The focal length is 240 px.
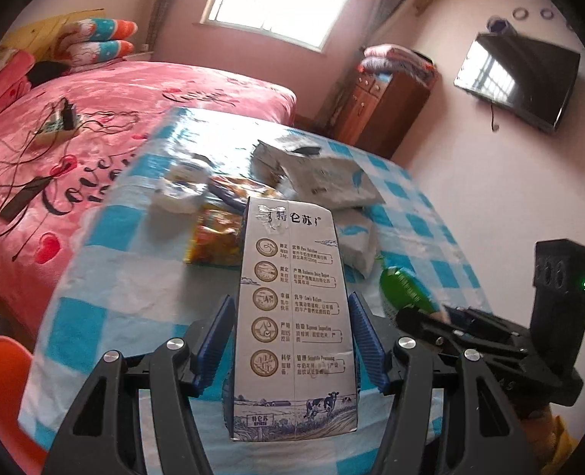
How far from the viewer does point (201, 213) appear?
0.23 metres

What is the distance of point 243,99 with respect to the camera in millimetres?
847

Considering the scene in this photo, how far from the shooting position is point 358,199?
0.29 m

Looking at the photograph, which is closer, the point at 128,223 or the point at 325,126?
the point at 128,223

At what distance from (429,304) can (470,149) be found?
3.672 feet

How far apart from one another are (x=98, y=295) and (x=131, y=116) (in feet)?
2.13

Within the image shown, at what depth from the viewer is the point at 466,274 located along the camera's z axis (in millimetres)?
354

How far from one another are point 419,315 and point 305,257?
0.310 ft

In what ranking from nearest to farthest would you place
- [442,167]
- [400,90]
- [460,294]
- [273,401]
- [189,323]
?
1. [273,401]
2. [189,323]
3. [460,294]
4. [442,167]
5. [400,90]

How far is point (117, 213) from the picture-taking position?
0.19m

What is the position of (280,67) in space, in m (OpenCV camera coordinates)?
(-0.131, -1.832, 2.037)

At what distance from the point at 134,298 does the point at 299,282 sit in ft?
0.44

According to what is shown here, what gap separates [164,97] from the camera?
0.66 m

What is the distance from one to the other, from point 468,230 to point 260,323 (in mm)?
1017

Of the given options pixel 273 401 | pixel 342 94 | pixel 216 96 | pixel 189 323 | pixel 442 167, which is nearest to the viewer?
pixel 273 401

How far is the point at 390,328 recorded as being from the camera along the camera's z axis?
86mm

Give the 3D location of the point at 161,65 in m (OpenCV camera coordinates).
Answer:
(-0.941, -1.243, 1.141)

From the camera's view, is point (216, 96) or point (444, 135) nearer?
point (216, 96)

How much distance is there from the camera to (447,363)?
0.07 meters

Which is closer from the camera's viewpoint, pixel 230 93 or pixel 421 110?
pixel 230 93

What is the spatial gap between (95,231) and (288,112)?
116.0 cm

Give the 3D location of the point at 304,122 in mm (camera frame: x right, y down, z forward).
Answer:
(133, -1301, 2422)

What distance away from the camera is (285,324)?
0.320 ft
